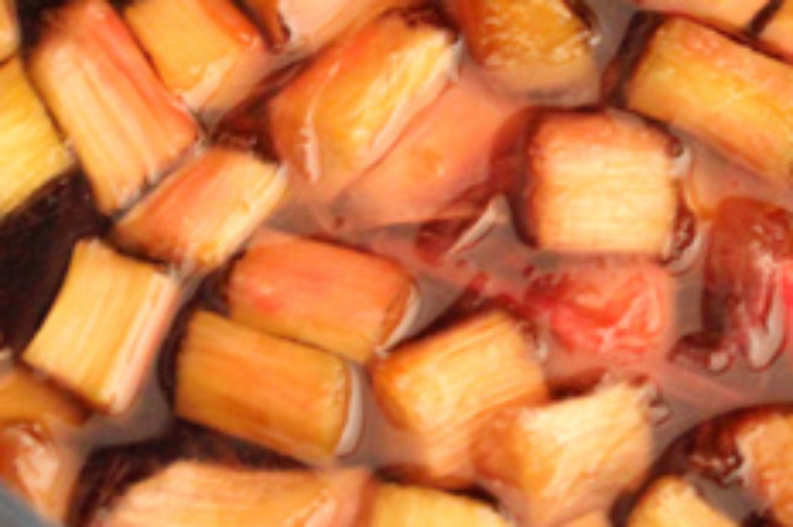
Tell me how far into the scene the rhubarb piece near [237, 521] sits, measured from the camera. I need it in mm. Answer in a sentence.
The depth is 350 mm.
